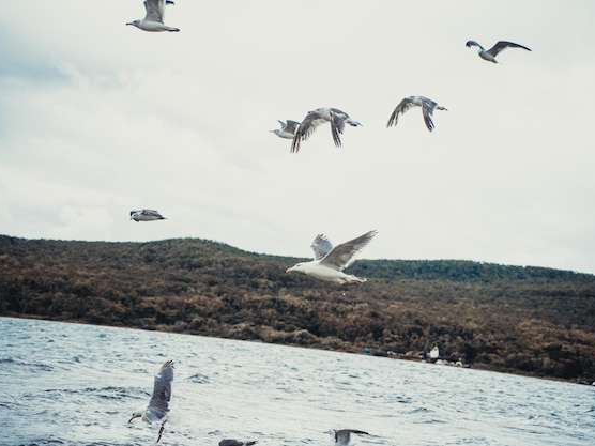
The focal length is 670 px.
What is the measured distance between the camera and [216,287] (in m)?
58.8

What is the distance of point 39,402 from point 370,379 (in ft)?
56.3

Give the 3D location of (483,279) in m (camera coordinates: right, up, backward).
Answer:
(22.06, -6.74, -79.98)

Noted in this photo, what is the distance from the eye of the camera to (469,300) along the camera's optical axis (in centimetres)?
6508

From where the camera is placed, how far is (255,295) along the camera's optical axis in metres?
56.1

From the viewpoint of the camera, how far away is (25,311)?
4314 cm

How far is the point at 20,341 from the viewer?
24280 mm

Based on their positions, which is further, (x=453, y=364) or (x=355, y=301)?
(x=355, y=301)

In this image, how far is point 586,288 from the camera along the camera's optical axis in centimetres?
6789

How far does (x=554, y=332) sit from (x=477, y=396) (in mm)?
27712

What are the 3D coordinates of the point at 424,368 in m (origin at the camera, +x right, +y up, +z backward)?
(7.58, -8.70, -40.19)

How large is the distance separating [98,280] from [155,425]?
40.9 meters

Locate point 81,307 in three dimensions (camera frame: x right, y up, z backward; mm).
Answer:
(-14716, -5772, -45805)

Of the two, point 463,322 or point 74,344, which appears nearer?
point 74,344

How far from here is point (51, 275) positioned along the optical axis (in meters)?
48.9

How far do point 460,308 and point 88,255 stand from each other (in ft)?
115

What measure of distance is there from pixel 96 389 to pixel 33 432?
4852mm

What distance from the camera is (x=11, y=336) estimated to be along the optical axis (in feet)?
85.9

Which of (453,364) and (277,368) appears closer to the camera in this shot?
(277,368)

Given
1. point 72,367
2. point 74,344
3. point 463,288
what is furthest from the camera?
point 463,288

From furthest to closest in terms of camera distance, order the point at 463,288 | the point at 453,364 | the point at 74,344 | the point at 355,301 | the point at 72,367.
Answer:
the point at 463,288, the point at 355,301, the point at 453,364, the point at 74,344, the point at 72,367

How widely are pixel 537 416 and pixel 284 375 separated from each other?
8.60 meters

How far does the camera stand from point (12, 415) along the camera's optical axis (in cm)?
1088
